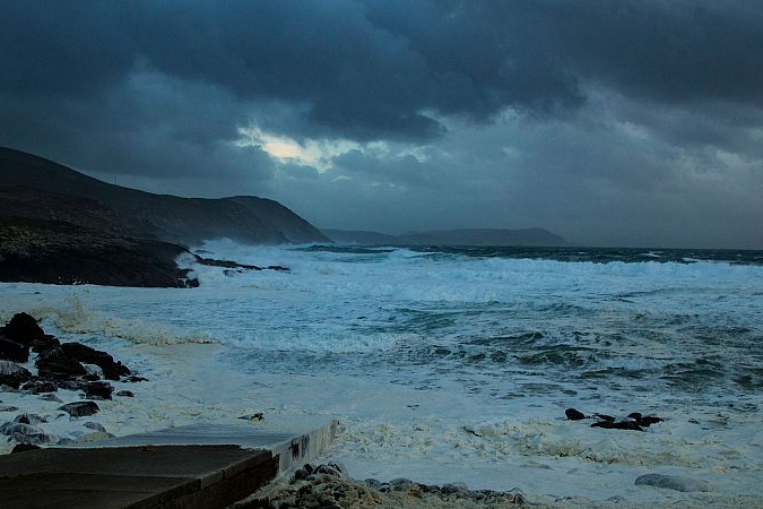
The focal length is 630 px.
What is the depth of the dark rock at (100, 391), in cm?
689.5
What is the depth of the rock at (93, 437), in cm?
484.8
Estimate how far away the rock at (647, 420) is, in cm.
646.1
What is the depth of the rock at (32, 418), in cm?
534.0
